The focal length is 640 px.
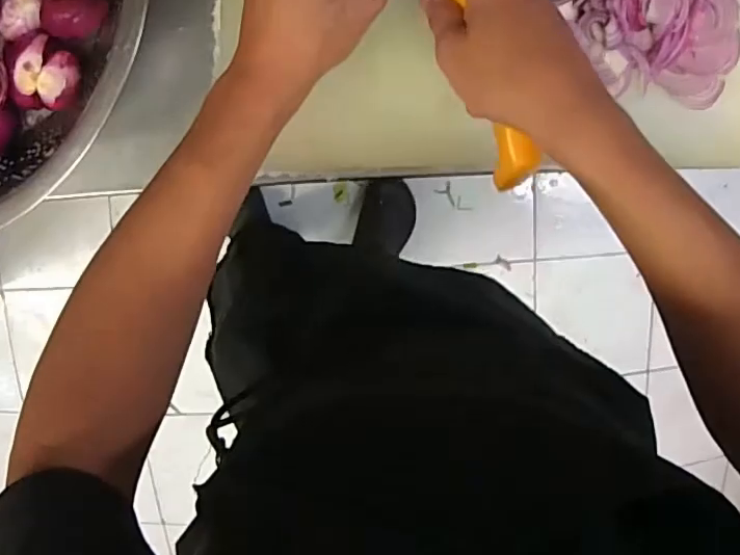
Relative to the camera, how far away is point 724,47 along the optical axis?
0.385m

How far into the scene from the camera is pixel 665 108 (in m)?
0.410

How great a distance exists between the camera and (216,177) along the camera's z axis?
12.70 inches

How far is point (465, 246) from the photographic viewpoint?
1.349 m

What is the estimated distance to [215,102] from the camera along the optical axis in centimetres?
33.1

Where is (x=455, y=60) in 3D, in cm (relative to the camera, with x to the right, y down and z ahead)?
(4.5, -11.5, 32.2)

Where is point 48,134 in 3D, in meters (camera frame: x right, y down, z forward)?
(-0.219, -0.093, 0.385)

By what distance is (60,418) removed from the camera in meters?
0.275

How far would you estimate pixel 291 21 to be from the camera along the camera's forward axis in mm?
313

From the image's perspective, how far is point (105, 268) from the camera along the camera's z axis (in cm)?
30.2

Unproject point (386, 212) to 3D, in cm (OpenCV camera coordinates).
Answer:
(3.3, -13.4, 130.8)

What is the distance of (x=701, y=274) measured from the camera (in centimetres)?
27.6
